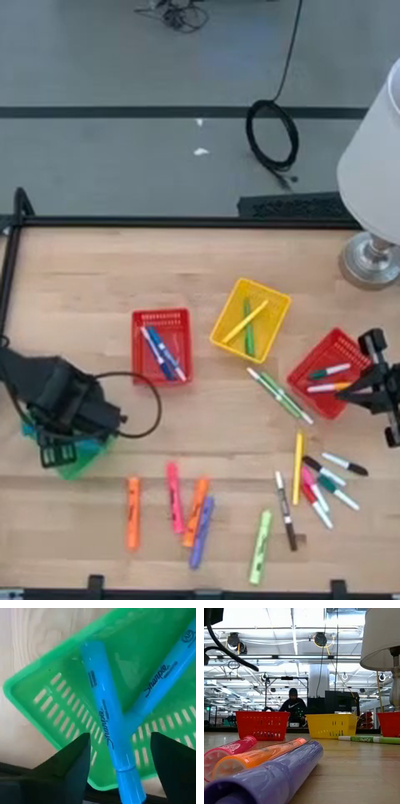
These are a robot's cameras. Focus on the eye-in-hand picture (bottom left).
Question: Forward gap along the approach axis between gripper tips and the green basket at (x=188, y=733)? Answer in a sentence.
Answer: Looking down the gripper's axis, the fingertips are behind the green basket at (x=188, y=733) by 3.0 cm.

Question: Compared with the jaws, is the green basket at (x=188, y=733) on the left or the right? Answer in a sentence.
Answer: To center on the green basket at (x=188, y=733), the arm must translate right.

